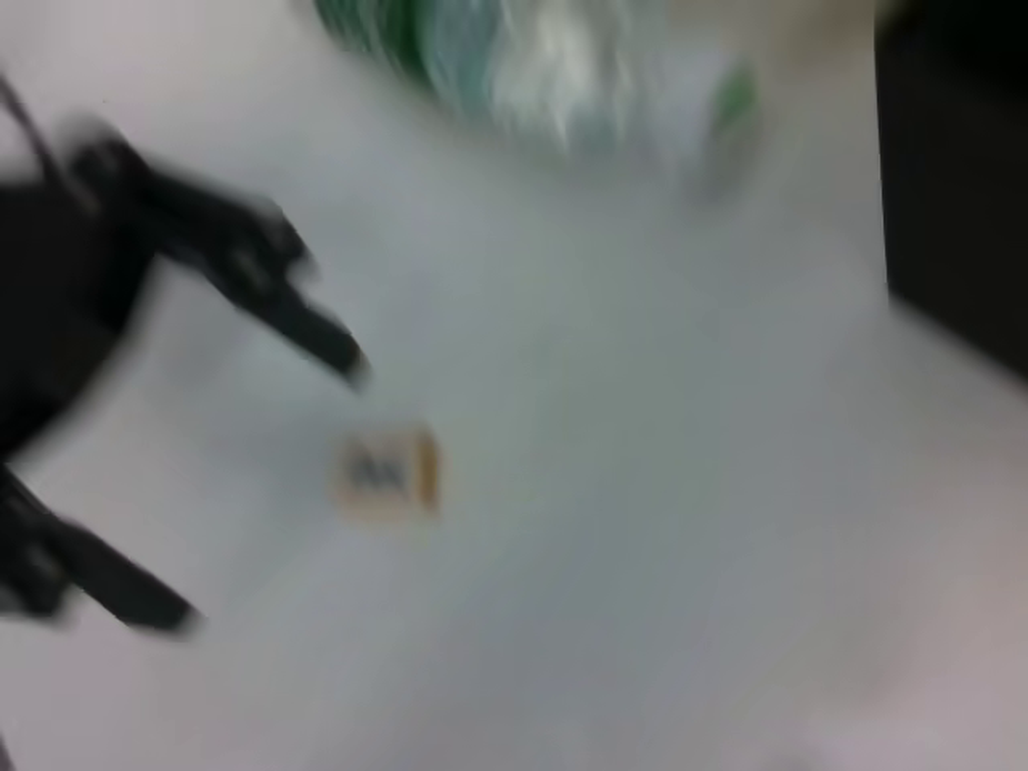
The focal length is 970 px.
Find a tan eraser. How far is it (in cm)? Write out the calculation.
Position in the image: (387, 473)
Endpoints: (381, 428), (391, 517)
Apparent size = sqrt((391 - 381)^2 + (517 - 428)^2) = 90 px
Physical size: about 3.0 cm
Distance = focal length * physical size / apparent size = 970 * 3.0 / 90 = 32.3 cm
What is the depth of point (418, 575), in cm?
30.0
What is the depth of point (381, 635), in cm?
29.8
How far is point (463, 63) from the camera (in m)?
0.304
